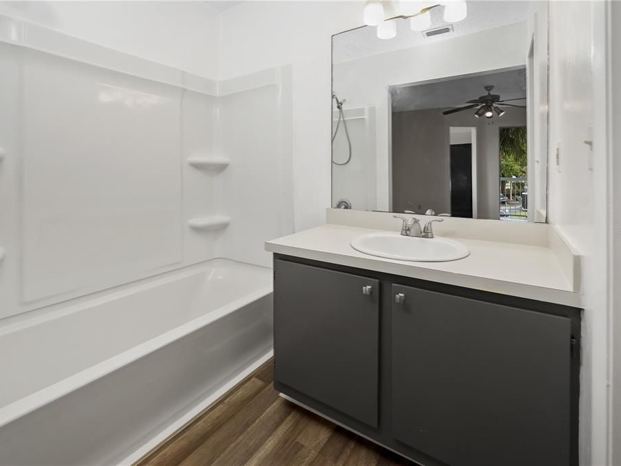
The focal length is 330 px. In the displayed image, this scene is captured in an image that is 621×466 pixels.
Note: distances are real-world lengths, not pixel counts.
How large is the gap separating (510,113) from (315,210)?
1.21 meters

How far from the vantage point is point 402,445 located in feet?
4.29

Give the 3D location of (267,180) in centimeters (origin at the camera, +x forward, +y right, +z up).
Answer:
(245, -32, 39)

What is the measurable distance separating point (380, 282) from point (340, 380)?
48cm

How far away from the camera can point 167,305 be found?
228 cm

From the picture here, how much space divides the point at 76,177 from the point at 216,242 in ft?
3.67

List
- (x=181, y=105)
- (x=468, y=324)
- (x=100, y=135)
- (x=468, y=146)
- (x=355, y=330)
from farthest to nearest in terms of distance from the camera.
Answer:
(x=181, y=105) → (x=100, y=135) → (x=468, y=146) → (x=355, y=330) → (x=468, y=324)

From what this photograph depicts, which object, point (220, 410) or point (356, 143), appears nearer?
point (220, 410)

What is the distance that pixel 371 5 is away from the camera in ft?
5.80

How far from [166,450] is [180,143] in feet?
6.18

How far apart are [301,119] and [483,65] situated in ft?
3.61

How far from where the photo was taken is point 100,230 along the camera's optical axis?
1974 millimetres

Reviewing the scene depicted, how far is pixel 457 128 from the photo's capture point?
167 centimetres

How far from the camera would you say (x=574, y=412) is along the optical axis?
957 mm

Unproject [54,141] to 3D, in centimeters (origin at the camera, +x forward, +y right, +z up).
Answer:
(174, -134, 48)

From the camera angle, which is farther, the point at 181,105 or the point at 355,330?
the point at 181,105

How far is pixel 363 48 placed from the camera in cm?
194

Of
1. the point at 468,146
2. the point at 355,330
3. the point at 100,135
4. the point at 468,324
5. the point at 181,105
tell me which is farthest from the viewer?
the point at 181,105

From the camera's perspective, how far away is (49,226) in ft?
5.74

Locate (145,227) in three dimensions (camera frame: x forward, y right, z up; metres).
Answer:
(2.22, -1.10, 0.04)

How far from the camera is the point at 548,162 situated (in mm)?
1467

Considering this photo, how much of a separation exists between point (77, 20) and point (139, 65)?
0.35 metres

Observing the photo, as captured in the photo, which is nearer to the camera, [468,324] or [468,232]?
[468,324]
